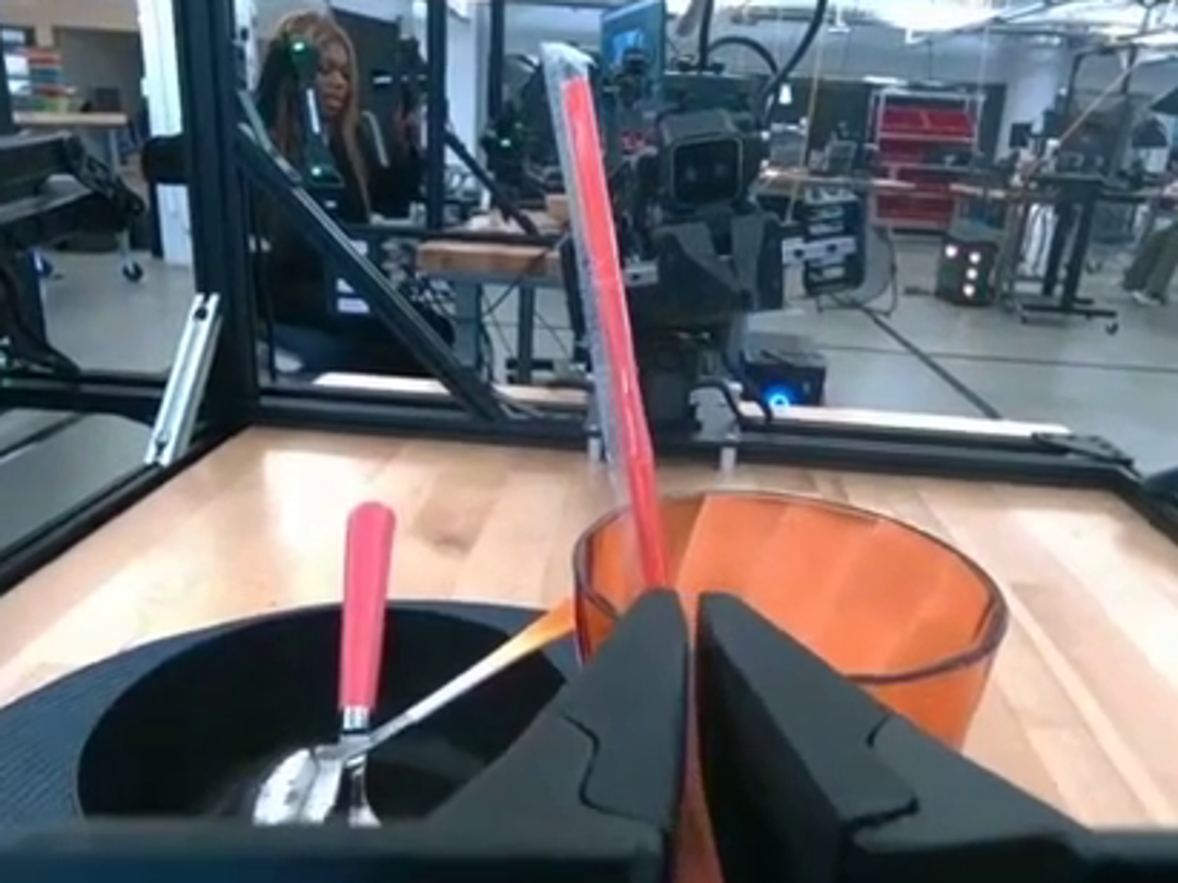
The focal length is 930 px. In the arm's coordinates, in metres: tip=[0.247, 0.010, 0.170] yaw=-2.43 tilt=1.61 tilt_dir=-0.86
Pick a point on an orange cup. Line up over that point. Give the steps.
Orange cup: at (858, 583)
Spot straight below the gripper: below the image
Gap right in the image ≈ 0.057 m
Gap up in the image ≈ 0.113 m
Image right, in the arm's axes = (cos(yaw), sin(yaw)) = (cos(-2.43), sin(-2.43)) = (-0.757, -0.653)
Image up, in the arm's axes = (-sin(yaw), cos(yaw)) = (0.653, -0.757)
Move = gap right × image right + gap up × image up = 0.057 × (-0.757, -0.653) + 0.113 × (0.653, -0.757) = (0.031, -0.123) m
New position = tip + move = (0.247, 0.010) + (0.031, -0.123) = (0.278, -0.113) m
Length of the move = √(0.031² + (-0.123)²) = 0.127 m
Already lined up (within 0.02 m)? 0.127 ≥ 0.02, so no
